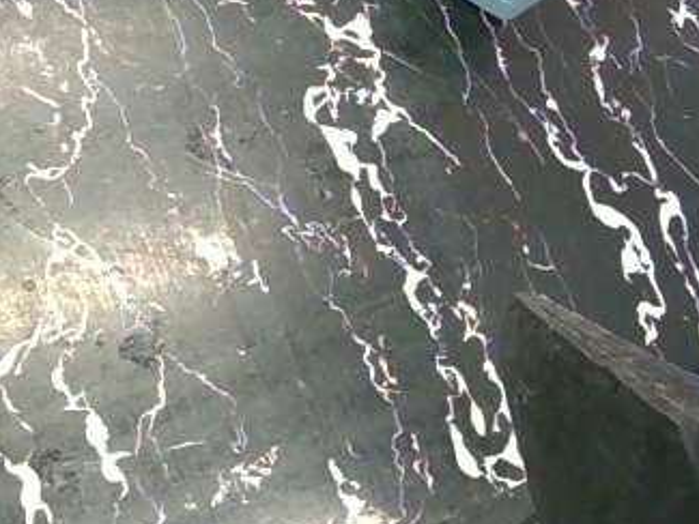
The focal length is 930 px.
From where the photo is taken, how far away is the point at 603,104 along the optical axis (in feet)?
1.829

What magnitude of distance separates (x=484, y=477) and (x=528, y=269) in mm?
111

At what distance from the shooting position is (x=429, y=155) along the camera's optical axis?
0.490 meters

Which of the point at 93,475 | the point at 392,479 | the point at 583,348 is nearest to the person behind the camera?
the point at 583,348

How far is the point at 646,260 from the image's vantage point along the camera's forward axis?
53.9 centimetres

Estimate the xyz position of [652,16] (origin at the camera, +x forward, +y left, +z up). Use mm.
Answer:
(599, -188, 155)

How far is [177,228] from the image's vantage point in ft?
1.360

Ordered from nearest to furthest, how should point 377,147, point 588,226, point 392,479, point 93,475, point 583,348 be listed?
1. point 583,348
2. point 93,475
3. point 392,479
4. point 377,147
5. point 588,226

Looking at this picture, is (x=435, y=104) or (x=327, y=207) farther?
(x=435, y=104)

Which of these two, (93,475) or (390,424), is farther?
(390,424)

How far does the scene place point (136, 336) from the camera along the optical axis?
39.3 centimetres

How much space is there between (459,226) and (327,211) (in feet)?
0.244

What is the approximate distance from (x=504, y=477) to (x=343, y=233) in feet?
0.455

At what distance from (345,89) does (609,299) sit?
182 mm

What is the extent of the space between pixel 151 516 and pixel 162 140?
16.6 centimetres

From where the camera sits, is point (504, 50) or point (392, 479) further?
point (504, 50)

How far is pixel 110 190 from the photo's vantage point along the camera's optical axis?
0.405m

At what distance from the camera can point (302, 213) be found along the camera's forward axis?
44.6 centimetres

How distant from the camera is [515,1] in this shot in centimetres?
51.3

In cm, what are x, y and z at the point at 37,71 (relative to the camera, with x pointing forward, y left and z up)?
(40.2, 14.1, 8.6)

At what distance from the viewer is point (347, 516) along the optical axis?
1.368 feet

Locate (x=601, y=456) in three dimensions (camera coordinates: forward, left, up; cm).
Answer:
(11.7, -2.9, -2.3)

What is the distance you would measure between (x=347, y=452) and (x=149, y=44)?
0.211m
